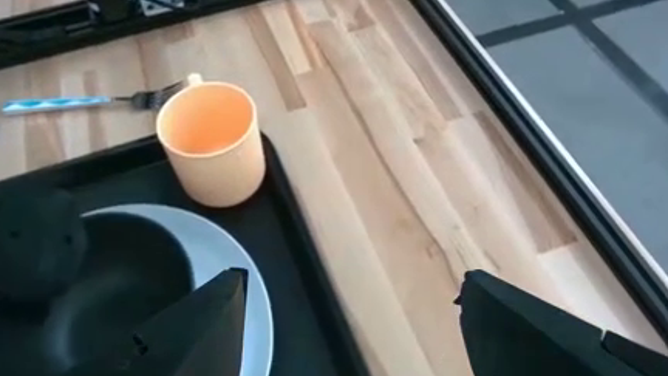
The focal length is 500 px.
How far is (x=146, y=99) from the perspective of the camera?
0.57 meters

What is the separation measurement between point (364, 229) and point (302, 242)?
6.4cm

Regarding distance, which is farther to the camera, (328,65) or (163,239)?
(328,65)

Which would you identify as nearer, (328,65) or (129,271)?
(129,271)

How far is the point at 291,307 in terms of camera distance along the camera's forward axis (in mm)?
424

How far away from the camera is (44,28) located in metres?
0.64

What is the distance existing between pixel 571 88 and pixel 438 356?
1.64m

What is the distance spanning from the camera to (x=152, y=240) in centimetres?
39.7

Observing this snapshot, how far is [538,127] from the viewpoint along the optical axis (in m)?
0.52

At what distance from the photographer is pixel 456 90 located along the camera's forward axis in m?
0.57

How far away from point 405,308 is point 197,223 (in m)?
0.20

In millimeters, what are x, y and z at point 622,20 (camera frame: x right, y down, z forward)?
(1107, -640, 1991)

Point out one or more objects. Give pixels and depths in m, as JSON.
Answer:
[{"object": "dark bowl", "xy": [118, 314], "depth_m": 0.413}]

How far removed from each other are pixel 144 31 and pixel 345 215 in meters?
0.38

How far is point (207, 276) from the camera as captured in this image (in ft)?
1.42

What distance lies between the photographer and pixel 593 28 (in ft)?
6.46

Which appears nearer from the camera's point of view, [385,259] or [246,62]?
[385,259]

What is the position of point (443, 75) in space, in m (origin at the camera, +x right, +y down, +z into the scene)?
(0.124, -0.128, 0.586)
